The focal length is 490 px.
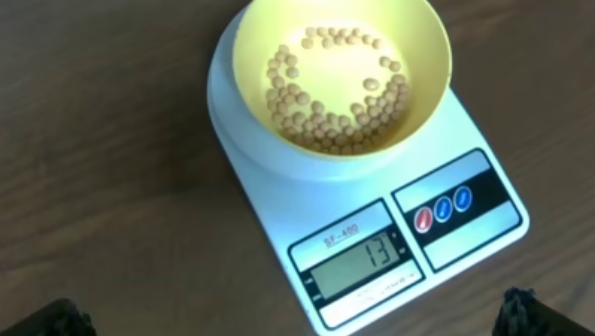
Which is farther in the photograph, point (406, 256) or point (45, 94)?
point (45, 94)

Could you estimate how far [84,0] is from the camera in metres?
0.37

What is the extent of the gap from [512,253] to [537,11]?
188 mm

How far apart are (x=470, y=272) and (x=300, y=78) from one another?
16.3 cm

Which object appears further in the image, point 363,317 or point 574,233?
point 574,233

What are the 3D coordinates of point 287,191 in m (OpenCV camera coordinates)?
(-0.007, 0.015, 0.301)

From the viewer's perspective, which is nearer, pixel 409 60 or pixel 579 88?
pixel 409 60

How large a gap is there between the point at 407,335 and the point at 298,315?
0.07 meters

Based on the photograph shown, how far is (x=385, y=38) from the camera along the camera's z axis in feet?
1.01

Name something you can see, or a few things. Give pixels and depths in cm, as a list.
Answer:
- scale display (361, 259): 29.3 cm

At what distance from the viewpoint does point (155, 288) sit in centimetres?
30.6

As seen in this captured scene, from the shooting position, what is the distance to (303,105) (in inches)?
11.69

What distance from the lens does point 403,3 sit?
11.06 inches

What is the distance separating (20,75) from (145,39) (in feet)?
0.31

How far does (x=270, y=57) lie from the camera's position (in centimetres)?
30.3

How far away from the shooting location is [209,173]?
1.076 feet

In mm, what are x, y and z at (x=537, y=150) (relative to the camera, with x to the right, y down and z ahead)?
(165, -12, 333)

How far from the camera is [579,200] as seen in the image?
322mm
